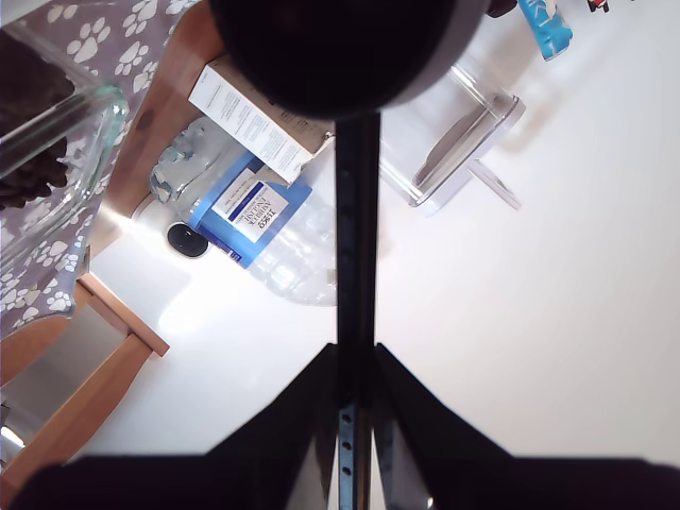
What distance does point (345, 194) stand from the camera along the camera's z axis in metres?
0.10

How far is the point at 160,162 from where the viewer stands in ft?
2.01

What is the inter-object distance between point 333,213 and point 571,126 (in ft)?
1.09

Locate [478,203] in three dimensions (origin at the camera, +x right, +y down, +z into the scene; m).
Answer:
(0.180, -0.074, 0.660)

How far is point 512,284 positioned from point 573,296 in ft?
0.28

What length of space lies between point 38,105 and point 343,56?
142 mm

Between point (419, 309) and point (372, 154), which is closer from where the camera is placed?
point (372, 154)

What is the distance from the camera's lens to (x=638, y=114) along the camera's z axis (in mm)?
551

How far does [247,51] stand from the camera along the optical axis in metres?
0.08

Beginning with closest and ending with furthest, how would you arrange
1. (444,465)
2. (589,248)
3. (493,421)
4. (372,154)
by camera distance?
(444,465), (372,154), (589,248), (493,421)

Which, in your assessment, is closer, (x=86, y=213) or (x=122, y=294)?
(x=86, y=213)

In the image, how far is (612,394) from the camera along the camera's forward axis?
0.77 m

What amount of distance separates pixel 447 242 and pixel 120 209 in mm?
452

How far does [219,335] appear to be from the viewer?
2.931ft

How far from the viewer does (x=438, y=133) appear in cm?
60.9

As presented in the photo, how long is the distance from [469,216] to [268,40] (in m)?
0.62

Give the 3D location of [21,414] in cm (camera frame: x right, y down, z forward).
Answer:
(-89.6, 43.3, 132.5)

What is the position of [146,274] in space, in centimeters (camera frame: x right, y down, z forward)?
(-34.5, 2.9, 82.8)

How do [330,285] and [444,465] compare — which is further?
[330,285]

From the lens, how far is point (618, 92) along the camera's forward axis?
54.5 cm

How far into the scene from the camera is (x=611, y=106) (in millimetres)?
554

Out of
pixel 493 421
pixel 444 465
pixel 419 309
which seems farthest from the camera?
pixel 493 421

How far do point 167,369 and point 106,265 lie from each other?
28.3cm
